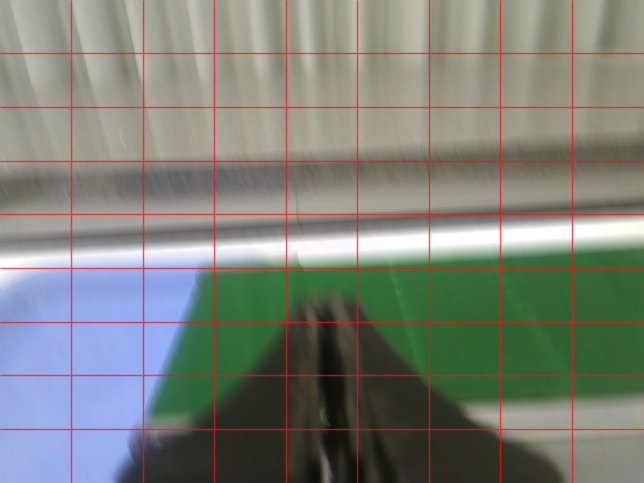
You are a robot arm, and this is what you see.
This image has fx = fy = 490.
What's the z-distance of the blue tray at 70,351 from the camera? about 403 millimeters
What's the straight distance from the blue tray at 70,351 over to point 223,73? about 710 millimeters
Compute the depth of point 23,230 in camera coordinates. about 570 millimeters
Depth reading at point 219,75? about 986 millimeters
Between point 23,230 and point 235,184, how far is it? about 252 millimeters
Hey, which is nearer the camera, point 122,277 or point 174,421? point 174,421
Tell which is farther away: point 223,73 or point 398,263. point 223,73
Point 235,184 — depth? about 548 millimeters
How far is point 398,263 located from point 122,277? about 260 millimeters
